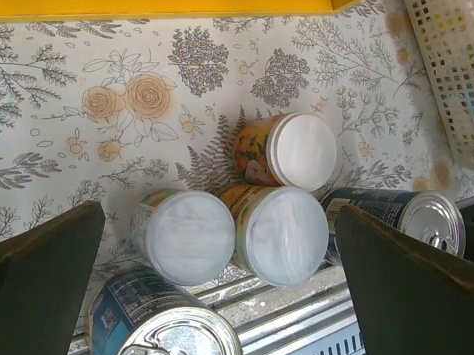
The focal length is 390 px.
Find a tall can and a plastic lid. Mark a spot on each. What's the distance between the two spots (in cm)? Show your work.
Tall can: pixel (425, 215), depth ≈ 32.7 cm
Plastic lid: pixel (192, 227), depth ≈ 27.6 cm
Offset in the image plane ≈ 19.3 cm
Depth offset = 32.7 - 27.6 = 5.1 cm
Total distance = √(offset in the image plane² + depth offset²) = √(19.3² + 5.1²) = 20.0 cm
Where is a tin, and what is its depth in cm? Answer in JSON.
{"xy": [158, 343], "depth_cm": 22.6}
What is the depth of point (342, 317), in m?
0.425
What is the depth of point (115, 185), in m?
0.322
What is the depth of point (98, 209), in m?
0.149
